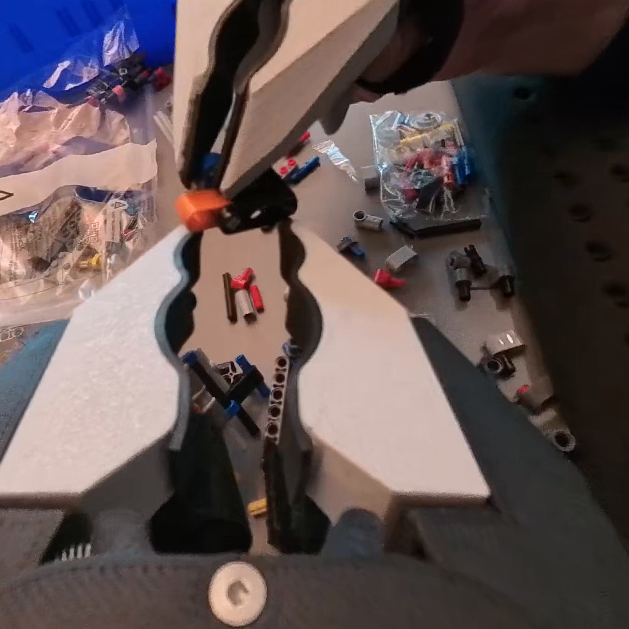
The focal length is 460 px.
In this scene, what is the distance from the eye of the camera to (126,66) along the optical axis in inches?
14.21

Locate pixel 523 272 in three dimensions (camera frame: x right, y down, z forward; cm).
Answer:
(9.0, -2.1, 22.4)

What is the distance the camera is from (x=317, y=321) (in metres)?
0.096

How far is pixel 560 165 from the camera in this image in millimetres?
240

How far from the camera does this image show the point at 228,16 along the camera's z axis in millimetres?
111

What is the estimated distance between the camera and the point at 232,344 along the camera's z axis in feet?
0.794

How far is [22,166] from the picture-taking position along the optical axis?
32.9cm

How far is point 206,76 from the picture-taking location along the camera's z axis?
0.108m

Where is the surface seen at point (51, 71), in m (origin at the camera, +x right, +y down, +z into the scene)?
(-0.226, -0.208, 0.345)

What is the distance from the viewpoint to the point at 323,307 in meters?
0.098

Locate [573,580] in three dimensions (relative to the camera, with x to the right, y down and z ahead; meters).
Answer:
(0.029, 0.030, 0.063)

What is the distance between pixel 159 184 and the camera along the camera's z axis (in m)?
0.316
